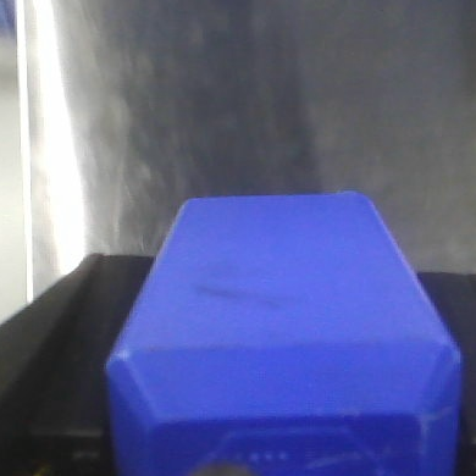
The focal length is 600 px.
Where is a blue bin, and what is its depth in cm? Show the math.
Pixel: (283, 350)
Endpoints: (116, 345), (454, 345)
Size in the image = 454 - 116 = 338 px
Real size ≈ 4.1 cm
Depth = focal length · real size / size in the image = 600 · 4.1 / 338 = 7.3 cm
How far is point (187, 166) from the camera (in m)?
0.298
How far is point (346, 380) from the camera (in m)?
0.070
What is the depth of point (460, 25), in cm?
33.6
